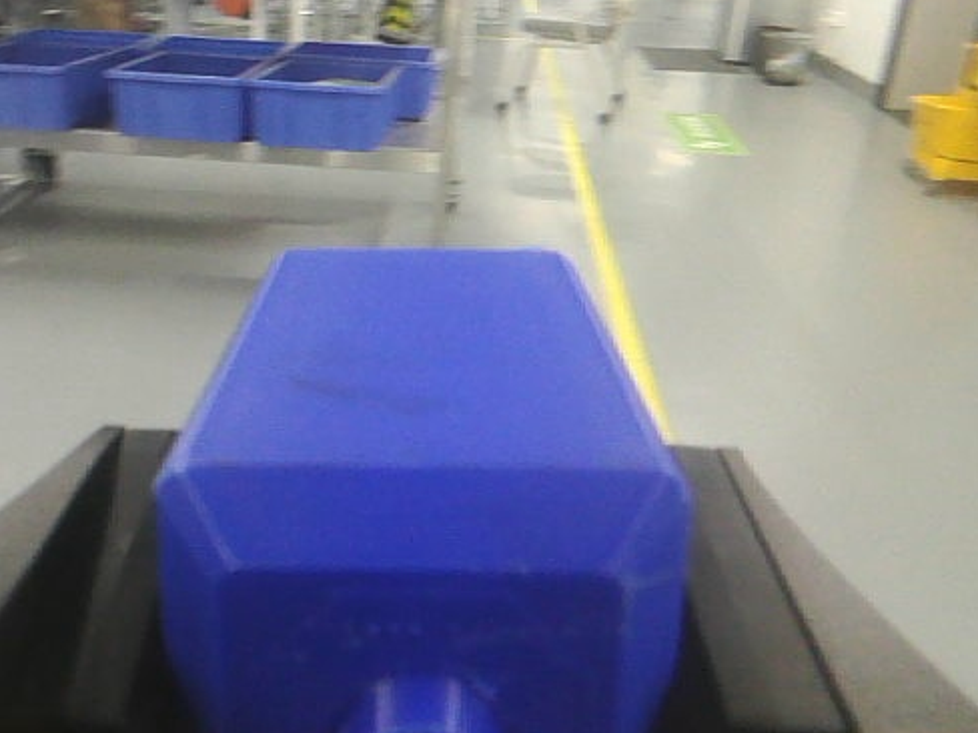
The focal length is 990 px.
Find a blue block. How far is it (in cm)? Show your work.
Location: (423, 499)
Edges: (161, 532), (686, 532)
Apparent size = 686 - 161 = 525 px
Actual size ~ 4.2 cm
Depth = focal length * actual size / apparent size = 990 * 4.2 / 525 = 7.9 cm
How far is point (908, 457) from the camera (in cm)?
201.9
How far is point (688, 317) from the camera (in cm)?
260.4
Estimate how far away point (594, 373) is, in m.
0.10
